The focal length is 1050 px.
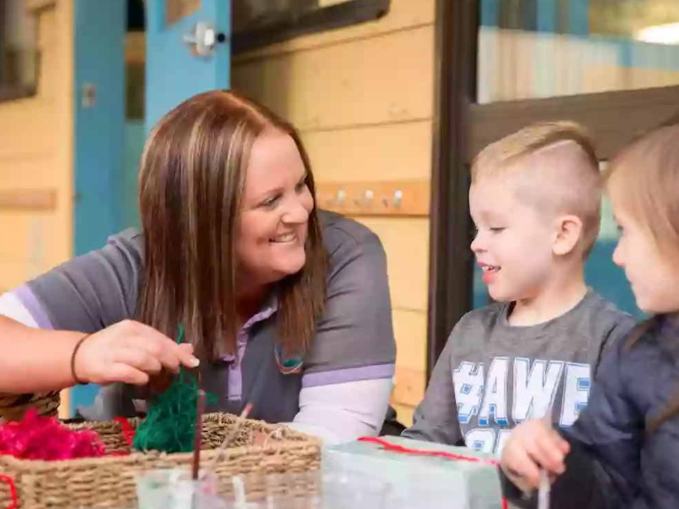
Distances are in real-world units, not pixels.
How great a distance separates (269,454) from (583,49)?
4.14ft

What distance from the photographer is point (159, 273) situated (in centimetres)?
145

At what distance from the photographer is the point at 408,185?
2.30 m

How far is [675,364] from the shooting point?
956 millimetres

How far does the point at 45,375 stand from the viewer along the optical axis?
1.21m

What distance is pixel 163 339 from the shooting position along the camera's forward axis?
108 cm

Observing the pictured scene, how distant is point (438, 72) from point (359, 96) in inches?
13.0

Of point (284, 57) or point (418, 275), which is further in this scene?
point (284, 57)

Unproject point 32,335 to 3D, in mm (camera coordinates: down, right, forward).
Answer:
(95, -360, 1249)

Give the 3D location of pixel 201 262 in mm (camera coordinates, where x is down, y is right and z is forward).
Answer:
(11, -185, 1419)

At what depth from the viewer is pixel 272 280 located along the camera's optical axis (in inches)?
58.6

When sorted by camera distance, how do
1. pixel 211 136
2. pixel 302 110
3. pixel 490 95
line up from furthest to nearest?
pixel 302 110 → pixel 490 95 → pixel 211 136

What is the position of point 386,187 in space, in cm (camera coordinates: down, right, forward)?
(-15, 11, 237)

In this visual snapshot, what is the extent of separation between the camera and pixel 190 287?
1424 millimetres

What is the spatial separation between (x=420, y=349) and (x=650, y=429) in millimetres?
1371

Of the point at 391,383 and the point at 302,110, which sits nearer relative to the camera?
the point at 391,383

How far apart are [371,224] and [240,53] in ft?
2.34

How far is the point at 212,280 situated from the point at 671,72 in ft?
2.84

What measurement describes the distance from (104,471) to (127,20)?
10.5 ft

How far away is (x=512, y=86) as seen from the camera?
2.13 metres

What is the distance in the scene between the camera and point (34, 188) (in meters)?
3.78

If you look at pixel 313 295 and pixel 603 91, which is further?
pixel 603 91

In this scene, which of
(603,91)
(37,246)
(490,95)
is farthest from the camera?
(37,246)
